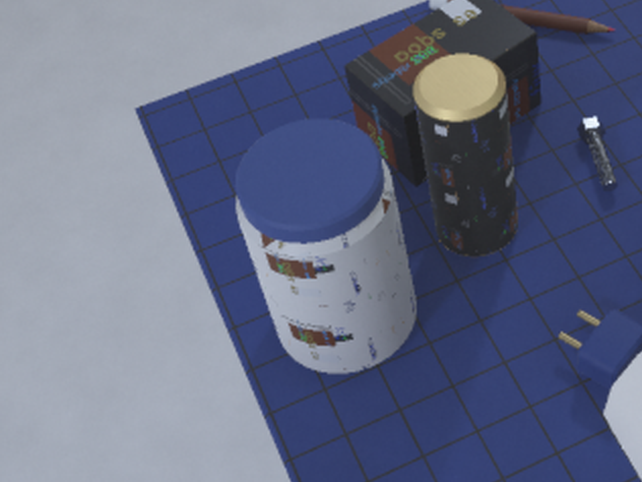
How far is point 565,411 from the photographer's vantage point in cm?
76.0

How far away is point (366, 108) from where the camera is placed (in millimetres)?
876

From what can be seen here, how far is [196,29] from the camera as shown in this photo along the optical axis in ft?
6.802

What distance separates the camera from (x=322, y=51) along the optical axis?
0.976 metres

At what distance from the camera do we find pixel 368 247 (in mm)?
718

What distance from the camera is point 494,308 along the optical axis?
2.666ft
